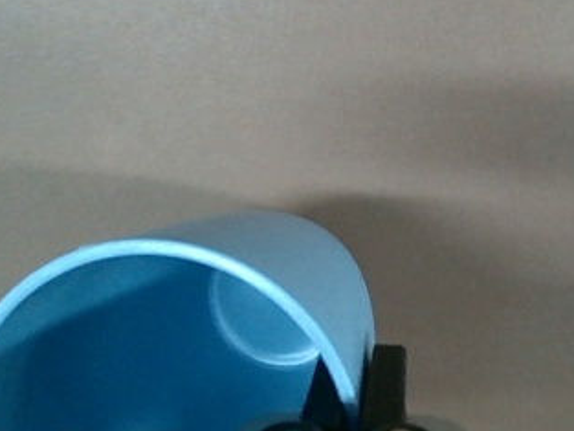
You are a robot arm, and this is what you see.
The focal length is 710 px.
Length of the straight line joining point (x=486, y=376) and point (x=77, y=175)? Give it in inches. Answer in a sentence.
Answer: distance from point (x=486, y=376) to point (x=77, y=175) is roughly 6.2 inches
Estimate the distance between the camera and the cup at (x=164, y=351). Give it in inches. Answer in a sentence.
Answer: From where the picture was taken, the cup at (x=164, y=351) is about 8.1 inches away.
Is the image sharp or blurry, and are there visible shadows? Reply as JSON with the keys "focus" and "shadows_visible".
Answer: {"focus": "blurry", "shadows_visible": true}
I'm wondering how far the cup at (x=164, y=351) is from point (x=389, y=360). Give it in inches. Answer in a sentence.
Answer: The distance separating point (x=389, y=360) and the cup at (x=164, y=351) is roughly 2.9 inches.
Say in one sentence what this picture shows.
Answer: A blue cup is seen at the bottom left against a plain beige-grey surface, with dark gripper fingers at its rim.
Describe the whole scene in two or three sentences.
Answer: A blue, open-topped cup lies in the lower left of the view, with its inside visible. Dark gripper fingers are at the right side of its rim, one inside and one outside. The rest of the view is a plain beige-grey surface with soft shadows.
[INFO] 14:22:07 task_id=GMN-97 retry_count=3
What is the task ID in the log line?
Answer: The task ID is GMN-97.
